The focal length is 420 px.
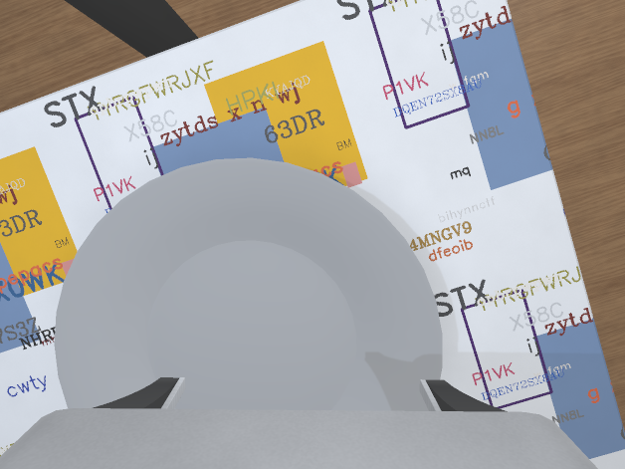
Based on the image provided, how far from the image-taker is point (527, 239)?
0.928ft

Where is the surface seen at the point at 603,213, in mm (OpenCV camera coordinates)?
(717, -52, 1033)

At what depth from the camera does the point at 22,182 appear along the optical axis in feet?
0.948

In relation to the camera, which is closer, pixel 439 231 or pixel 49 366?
pixel 439 231

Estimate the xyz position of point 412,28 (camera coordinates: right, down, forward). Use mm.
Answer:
(64, -132, 268)

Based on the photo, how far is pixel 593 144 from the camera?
101.3cm

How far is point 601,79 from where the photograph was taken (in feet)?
3.261

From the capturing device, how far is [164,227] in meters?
0.277

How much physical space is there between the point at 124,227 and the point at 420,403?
0.225m

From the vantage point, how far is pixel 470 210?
0.924 feet

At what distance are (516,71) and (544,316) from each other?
16.5 cm

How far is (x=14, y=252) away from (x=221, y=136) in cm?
16.8

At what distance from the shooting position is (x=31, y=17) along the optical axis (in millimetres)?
1018

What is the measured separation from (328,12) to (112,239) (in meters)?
0.202

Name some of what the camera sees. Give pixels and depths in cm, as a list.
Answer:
- plate (248, 297): 29.0 cm

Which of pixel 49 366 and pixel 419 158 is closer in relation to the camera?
pixel 419 158

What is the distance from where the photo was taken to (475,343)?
0.961 ft
